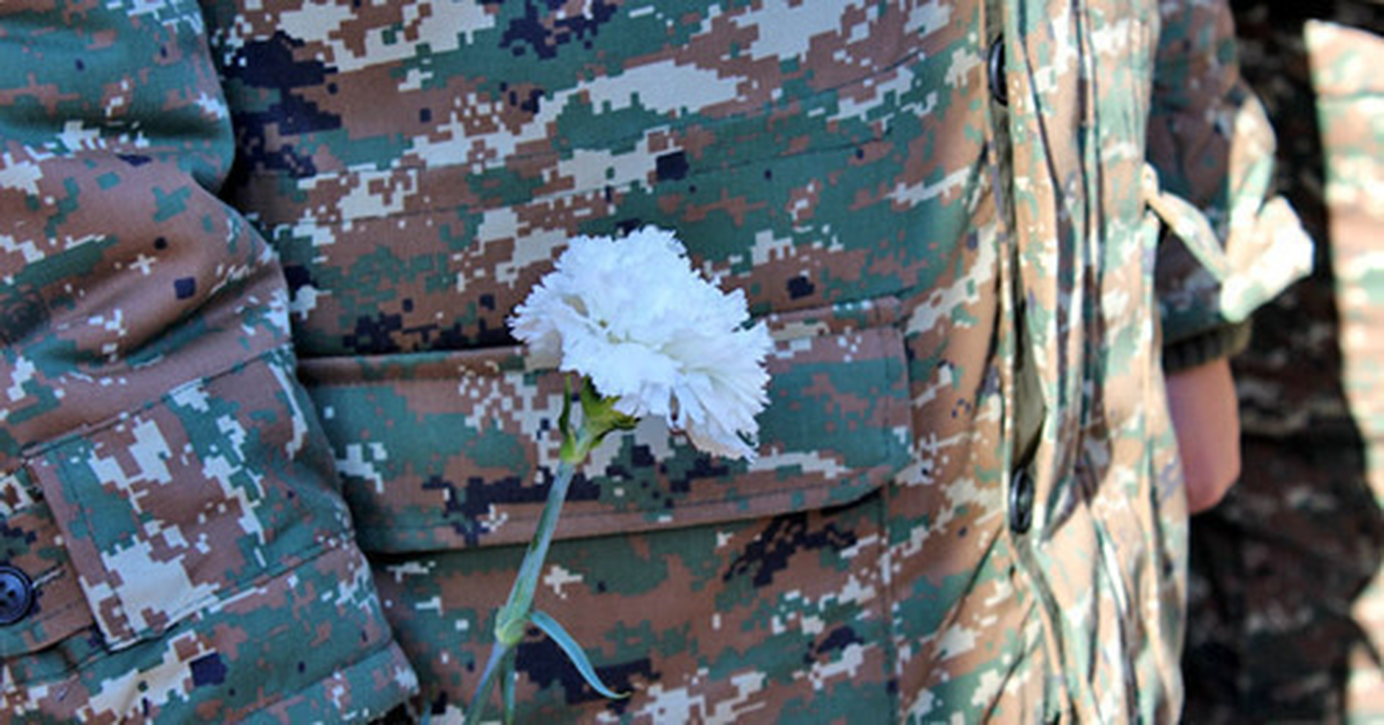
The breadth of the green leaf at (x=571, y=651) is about 0.004 m.
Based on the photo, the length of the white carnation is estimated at 0.064 m.
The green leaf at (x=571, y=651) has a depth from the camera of 0.513 m.
